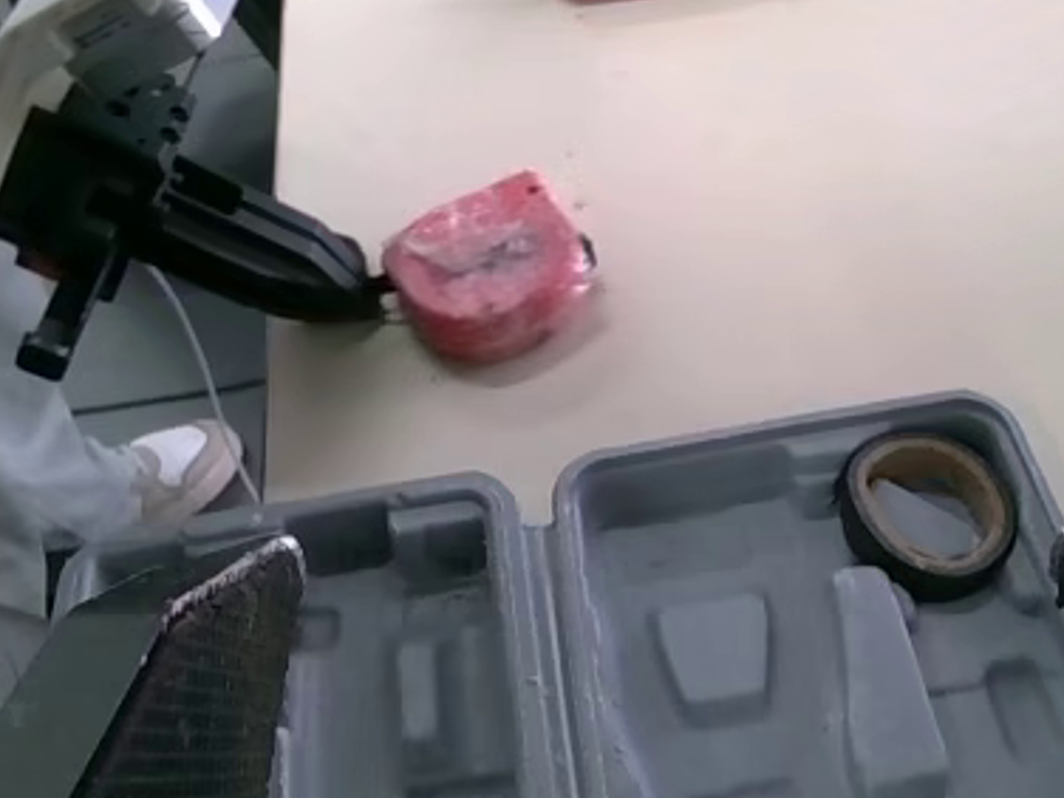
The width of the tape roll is 44 mm.
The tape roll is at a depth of 286 mm.
